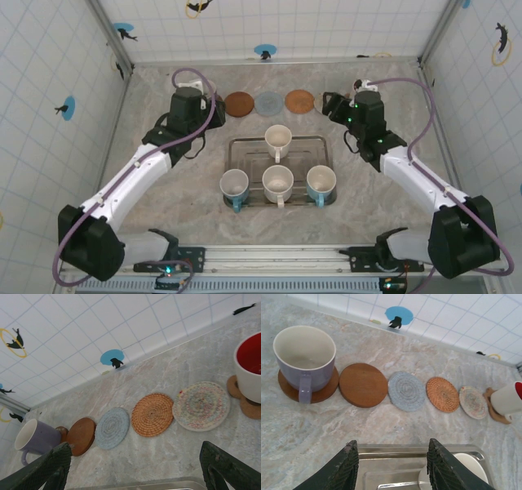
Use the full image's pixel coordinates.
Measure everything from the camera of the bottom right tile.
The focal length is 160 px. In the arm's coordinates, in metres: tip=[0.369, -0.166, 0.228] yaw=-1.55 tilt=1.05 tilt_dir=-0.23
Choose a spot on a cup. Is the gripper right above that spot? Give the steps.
Cup: at (304, 355)
Where the gripper would land: (342, 471)
Offset right in the picture ≈ -0.105 m
Offset up in the picture ≈ 0.195 m
Picture right, in the arm's axes = (cos(yaw), sin(yaw)) = (cos(-1.55), sin(-1.55)) = (0.021, -1.000)
Picture up, in the arm's axes = (-sin(yaw), cos(yaw)) = (1.000, 0.021)
Move = offset right × picture right + offset up × picture up = -0.105 × (0.021, -1.000) + 0.195 × (1.000, 0.021) = (0.193, 0.109) m
New position = tip + move = (0.369, -0.166) + (0.193, 0.109) = (0.562, -0.057) m
Distance to move = √(0.193² + 0.109²) = 0.222 m
Lined up (within 0.02 m)? 0.222 ≥ 0.02, so no
